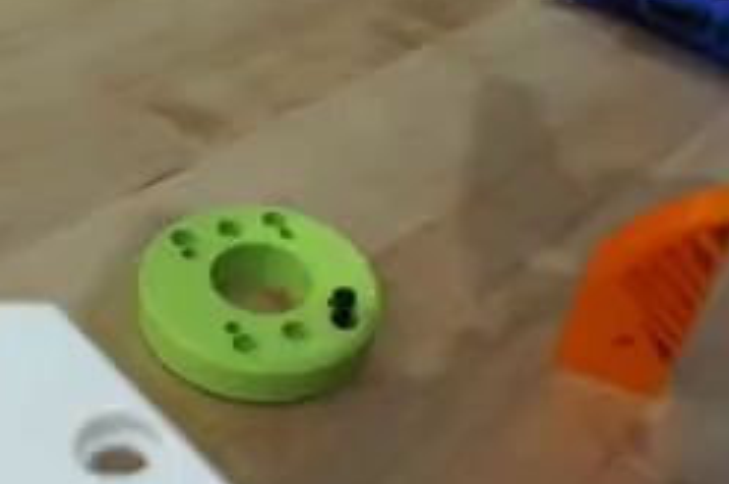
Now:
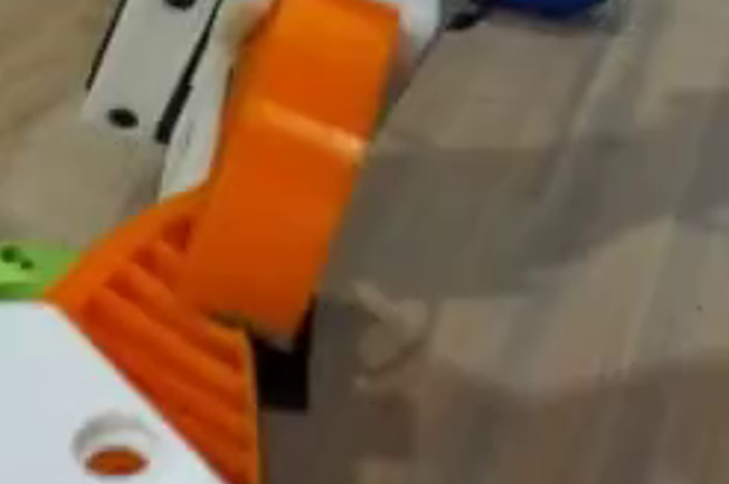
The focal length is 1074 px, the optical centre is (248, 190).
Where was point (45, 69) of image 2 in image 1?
[331, 59]
